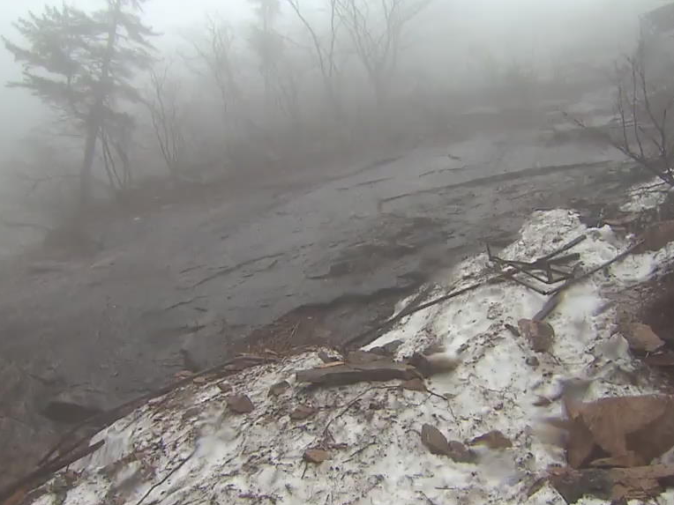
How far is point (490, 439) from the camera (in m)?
3.982
